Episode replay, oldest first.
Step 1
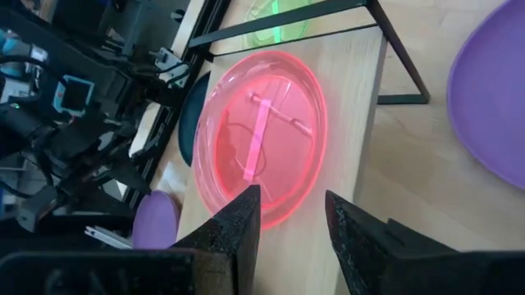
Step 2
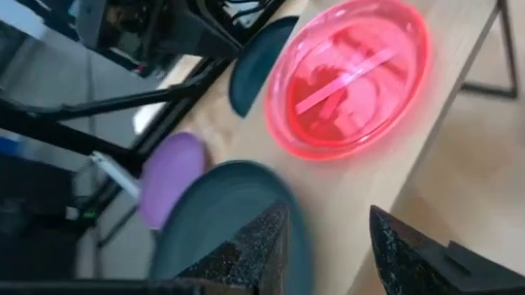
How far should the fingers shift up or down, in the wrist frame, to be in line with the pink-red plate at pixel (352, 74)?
In the gripper frame, the vertical correction needed to align with the pink-red plate at pixel (352, 74) is 0.018 m up.
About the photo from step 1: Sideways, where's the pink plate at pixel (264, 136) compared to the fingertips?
The horizontal offset in the image from the tool tip to the pink plate at pixel (264, 136) is 0.010 m left.
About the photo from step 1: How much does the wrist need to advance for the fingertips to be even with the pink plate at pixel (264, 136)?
Along the gripper's pointing direction, the pink plate at pixel (264, 136) lies ahead of the fingertips by 0.130 m.
